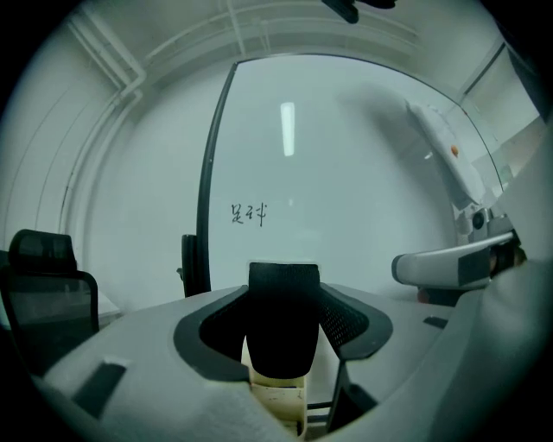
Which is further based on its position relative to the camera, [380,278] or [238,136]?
[238,136]

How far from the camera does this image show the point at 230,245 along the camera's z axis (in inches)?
6.14

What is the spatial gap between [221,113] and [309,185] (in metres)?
0.23

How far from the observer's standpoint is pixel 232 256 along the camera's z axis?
0.15 meters

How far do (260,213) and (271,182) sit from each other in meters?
0.04

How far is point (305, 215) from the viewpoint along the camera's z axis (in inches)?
6.11

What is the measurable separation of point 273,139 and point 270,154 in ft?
0.09

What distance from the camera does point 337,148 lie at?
0.548ft

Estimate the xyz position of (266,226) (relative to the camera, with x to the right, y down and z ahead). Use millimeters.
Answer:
(-15, 7, 157)

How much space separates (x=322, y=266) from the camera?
5.71 inches

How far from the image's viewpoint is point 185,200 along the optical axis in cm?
49.2

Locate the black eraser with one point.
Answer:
(283, 318)

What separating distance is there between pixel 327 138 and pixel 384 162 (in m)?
0.10

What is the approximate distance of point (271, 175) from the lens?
0.547 feet

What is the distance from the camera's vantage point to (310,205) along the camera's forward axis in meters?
0.16

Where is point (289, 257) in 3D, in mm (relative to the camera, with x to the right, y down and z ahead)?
(13, 43, 149)

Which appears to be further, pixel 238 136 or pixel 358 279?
pixel 238 136
